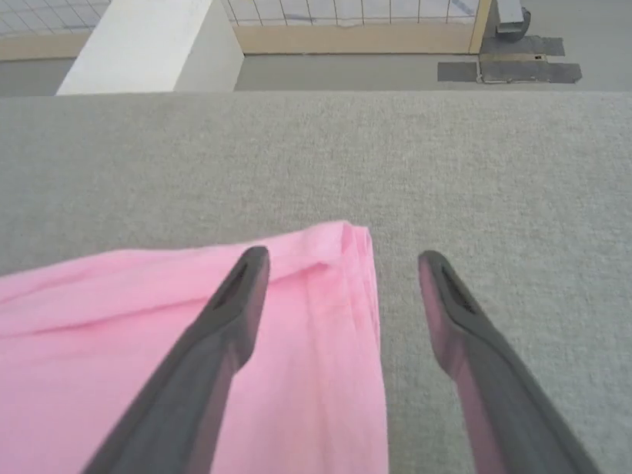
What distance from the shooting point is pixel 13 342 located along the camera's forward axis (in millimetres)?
181

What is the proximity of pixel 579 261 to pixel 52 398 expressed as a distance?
24.0 cm

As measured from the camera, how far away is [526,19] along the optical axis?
623mm

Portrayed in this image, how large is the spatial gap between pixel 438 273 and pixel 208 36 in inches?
27.68

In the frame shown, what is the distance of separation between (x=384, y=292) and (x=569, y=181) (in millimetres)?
111

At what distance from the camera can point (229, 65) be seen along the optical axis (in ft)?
2.414

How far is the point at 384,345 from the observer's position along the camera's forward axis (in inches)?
6.44

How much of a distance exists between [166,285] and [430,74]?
665 mm

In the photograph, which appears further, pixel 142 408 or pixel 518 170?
pixel 518 170

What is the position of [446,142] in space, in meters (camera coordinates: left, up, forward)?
(-0.074, 0.053, 0.210)

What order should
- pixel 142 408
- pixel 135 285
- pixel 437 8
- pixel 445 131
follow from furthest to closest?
pixel 437 8
pixel 445 131
pixel 135 285
pixel 142 408

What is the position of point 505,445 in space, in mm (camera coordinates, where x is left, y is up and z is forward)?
(-30, -33, 60)

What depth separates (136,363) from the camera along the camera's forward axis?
0.562 feet

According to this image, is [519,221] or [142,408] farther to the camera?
[519,221]

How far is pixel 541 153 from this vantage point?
0.645 feet

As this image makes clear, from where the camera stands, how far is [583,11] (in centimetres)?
68.1

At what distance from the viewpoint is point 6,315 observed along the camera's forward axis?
0.603ft

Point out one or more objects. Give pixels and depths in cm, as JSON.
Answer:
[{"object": "white box", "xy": [152, 45], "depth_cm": 62.7}, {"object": "garment", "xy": [29, 356], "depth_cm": 17.7}]
